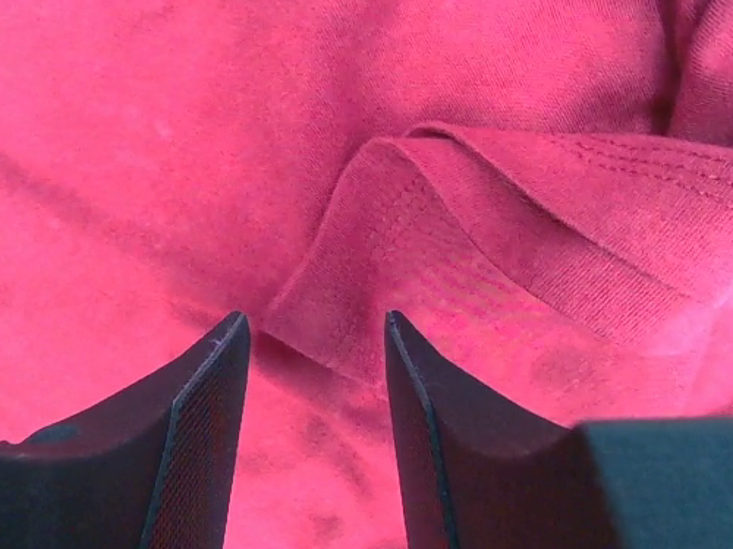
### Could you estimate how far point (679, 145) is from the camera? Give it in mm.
121 mm from the camera.

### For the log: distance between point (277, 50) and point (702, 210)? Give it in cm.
Approximately 9.7 cm.

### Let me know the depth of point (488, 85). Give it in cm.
About 14.3 cm.

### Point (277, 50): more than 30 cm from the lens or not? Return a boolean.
false

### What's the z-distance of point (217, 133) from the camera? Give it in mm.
Roughly 142 mm.

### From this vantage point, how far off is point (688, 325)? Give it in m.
About 0.121 m from the camera.

